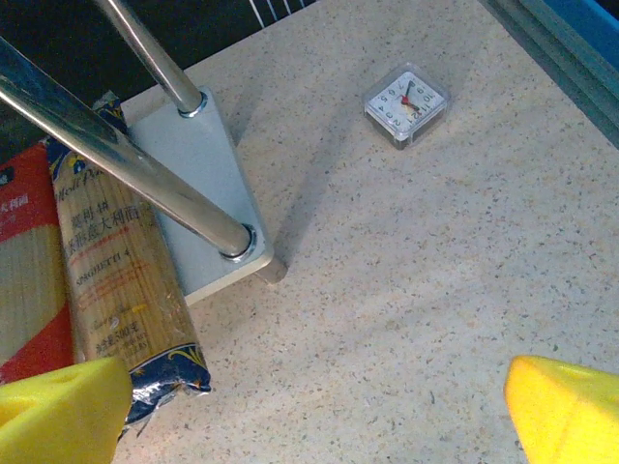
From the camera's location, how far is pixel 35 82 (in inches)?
5.23

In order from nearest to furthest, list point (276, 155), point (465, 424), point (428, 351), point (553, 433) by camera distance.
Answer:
1. point (553, 433)
2. point (465, 424)
3. point (428, 351)
4. point (276, 155)

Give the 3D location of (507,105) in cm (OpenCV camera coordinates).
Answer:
(17.0, -11.3, 32.5)

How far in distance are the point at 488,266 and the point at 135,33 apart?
31.2 cm

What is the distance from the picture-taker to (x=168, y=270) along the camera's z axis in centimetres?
26.9

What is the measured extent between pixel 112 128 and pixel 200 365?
14.5 cm

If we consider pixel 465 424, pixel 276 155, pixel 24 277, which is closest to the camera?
pixel 465 424

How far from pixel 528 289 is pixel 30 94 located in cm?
29.6

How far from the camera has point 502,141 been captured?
1.028 feet

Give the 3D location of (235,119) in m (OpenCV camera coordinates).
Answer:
(-0.083, -0.129, 0.417)

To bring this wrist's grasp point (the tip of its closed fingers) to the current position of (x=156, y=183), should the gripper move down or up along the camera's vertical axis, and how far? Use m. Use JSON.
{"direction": "up", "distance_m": 0.061}

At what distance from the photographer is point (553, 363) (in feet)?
0.27

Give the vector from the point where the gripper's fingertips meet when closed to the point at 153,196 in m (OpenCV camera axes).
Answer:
(-0.081, -0.054, 0.097)

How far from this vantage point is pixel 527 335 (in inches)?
9.94

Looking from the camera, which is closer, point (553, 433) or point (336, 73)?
point (553, 433)

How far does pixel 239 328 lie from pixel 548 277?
9.36 inches

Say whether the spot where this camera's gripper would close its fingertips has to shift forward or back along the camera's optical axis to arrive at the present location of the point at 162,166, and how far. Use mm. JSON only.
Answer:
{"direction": "forward", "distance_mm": 102}

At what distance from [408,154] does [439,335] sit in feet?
0.52

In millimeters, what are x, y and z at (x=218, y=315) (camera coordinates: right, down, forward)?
(-80, 69, 328)

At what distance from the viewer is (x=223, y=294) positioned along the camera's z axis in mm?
334

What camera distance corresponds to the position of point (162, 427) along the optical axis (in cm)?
30.3

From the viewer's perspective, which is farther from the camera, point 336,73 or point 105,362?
point 336,73

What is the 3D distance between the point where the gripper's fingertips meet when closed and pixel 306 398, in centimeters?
20.5

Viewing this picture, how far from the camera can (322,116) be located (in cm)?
38.1

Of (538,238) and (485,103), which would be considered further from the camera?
(485,103)

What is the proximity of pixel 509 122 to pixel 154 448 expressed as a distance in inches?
15.57

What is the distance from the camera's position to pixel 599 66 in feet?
1.07
